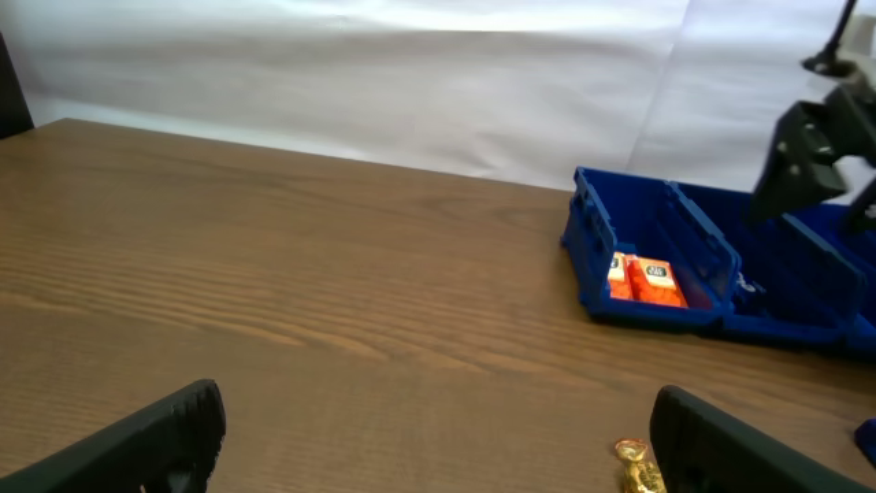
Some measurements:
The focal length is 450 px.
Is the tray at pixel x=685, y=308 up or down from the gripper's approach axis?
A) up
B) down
B
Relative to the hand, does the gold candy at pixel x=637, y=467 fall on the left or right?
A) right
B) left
A
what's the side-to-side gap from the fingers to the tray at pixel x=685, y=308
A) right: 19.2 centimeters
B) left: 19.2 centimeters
A
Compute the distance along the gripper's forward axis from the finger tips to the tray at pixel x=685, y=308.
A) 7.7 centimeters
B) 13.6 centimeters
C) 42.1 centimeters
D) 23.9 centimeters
D
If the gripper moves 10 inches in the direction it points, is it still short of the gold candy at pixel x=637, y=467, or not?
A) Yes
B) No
B
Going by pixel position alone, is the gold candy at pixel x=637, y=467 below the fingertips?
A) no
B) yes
B
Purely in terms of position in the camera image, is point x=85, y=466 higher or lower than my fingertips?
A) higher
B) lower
B
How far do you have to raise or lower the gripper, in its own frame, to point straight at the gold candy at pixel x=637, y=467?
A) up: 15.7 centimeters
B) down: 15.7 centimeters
B
